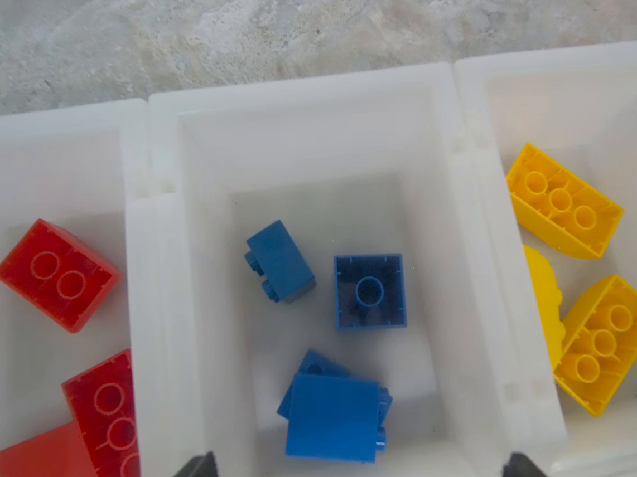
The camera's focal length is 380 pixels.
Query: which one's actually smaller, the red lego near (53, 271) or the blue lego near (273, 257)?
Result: the blue lego
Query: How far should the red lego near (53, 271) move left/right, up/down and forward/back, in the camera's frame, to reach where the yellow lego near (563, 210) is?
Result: 26.0cm to the right, 3.0cm up and 2.0cm forward
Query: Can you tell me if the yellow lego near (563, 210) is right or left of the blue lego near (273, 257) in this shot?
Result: right
